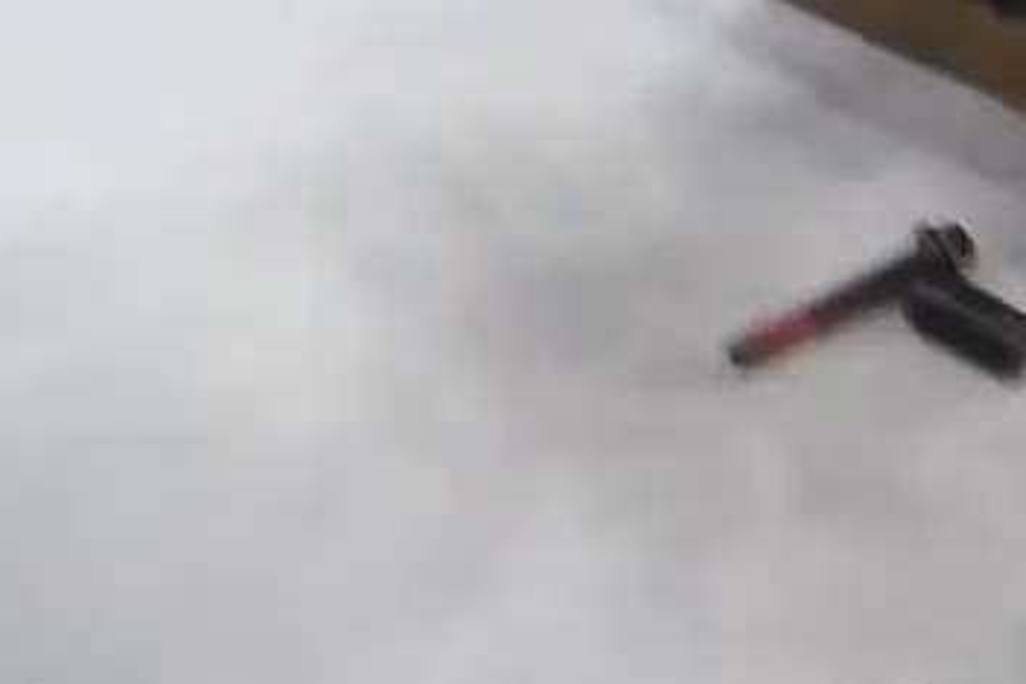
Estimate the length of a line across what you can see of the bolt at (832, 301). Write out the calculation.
Actual size ≈ 7.8 cm
Edge pixels: (728, 351), (968, 237)
Size in pixels = √((968 - 728)² + (351 - 237)²) = 266 px
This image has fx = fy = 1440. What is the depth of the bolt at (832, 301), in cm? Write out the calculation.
Distance from the camera = focal length × actual size / size in pixels = 1440 × 7.8 / 266 = 42.2 cm
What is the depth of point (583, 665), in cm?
37.2
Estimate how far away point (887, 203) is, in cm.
44.1
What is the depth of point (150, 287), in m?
0.455
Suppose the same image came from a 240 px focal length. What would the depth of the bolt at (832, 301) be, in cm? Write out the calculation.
Distance from the camera = focal length × actual size / size in pixels = 240 × 7.8 / 266 = 7.0 cm
